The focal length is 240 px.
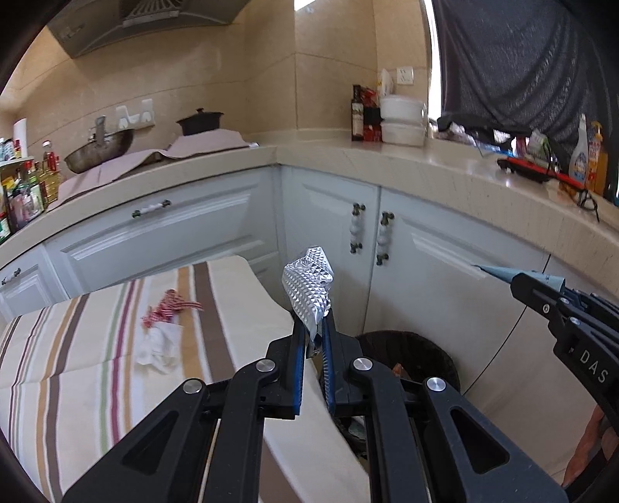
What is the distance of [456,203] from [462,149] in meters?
0.59

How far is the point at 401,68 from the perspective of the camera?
723mm

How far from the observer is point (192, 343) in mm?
255

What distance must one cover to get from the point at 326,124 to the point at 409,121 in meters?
0.32

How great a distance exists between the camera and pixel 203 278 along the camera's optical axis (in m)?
0.38

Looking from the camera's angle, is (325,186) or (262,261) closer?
(325,186)

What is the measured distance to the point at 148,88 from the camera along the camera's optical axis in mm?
686

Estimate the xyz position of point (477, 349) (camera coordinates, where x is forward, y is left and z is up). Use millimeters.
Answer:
(352, -318, -173)

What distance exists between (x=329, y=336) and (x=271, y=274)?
823 millimetres

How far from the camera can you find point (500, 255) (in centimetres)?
28.1

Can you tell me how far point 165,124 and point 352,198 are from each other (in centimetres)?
98.9

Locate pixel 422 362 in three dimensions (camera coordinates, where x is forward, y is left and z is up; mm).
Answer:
(452, -244, -227)

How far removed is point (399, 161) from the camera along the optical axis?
0.35 meters

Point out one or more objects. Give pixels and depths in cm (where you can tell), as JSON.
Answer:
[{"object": "crumpled silver foil wrapper", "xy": [310, 288], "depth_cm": 12.3}, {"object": "white tissue", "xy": [159, 346], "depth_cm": 21.9}, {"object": "dark round bin", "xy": [410, 352], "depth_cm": 47.0}, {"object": "red-and-white wrapper", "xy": [170, 306], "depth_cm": 28.6}, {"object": "striped tablecloth", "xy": [77, 348]}]

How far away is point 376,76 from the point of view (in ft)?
2.72

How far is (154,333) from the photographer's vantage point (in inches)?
8.81

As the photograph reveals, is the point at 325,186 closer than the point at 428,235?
No

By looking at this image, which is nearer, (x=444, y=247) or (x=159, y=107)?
(x=444, y=247)
